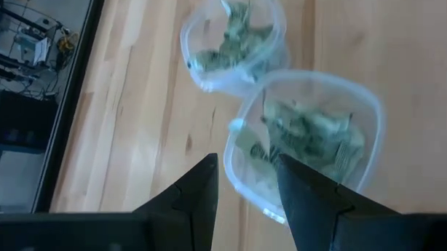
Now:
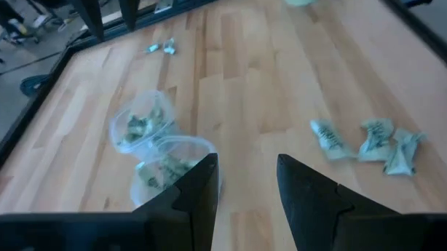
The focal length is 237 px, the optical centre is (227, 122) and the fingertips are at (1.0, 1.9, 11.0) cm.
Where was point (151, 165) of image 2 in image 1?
[252, 116]
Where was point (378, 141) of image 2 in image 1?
out of view
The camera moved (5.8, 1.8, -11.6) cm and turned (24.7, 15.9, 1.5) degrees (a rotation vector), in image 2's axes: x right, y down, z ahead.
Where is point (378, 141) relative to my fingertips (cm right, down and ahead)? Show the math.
Match in image 1: out of view, so can't triangulate
Estimated depth: about 24.0 cm
Right of the camera: about 15.6 cm
Down from the camera: about 1.9 cm
Offset = (right, down, depth) - fingertips = (15.6, 1.9, 24.0) - (1.0, 1.9, 11.0) = (14.6, 0.0, 13.0) cm
Between the fingers? no
